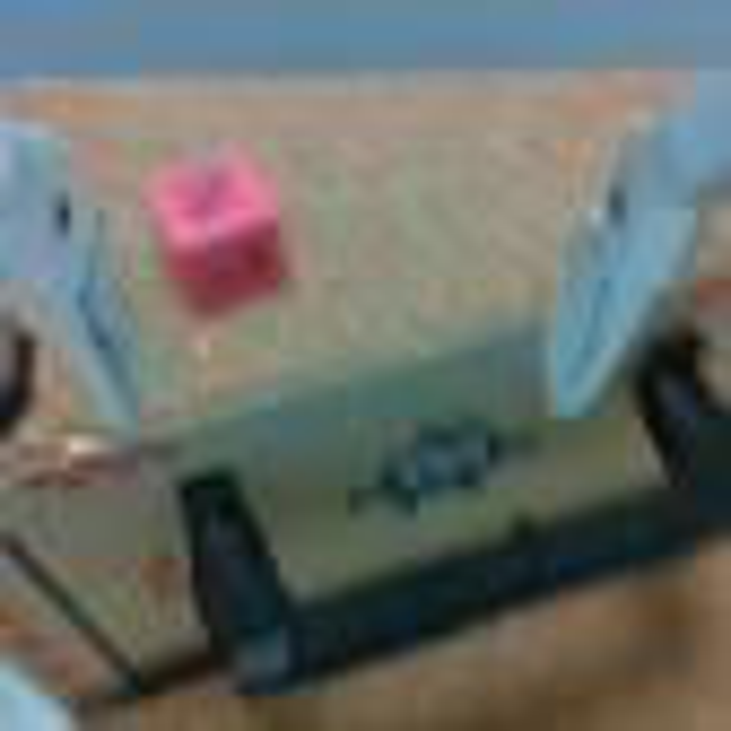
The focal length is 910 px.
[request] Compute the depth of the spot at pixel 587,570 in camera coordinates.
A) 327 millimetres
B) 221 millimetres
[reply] A)
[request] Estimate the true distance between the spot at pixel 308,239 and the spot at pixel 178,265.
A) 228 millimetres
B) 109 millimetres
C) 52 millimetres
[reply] C)
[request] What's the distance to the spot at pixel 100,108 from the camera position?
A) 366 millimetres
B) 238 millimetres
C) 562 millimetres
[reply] A)
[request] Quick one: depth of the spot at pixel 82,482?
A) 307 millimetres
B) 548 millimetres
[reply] A)
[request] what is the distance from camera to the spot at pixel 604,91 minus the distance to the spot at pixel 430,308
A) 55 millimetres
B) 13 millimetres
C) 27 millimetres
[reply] A)
